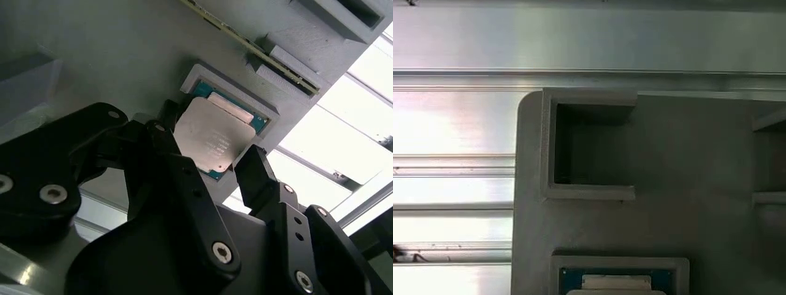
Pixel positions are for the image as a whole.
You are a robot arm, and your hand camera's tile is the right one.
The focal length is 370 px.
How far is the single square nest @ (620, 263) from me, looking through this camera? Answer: 151 mm
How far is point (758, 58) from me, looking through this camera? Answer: 181 mm
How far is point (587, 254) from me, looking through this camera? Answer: 161 mm
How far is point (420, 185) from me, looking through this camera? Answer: 169 mm
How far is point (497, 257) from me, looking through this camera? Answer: 167 mm
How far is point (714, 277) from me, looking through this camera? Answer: 162 mm
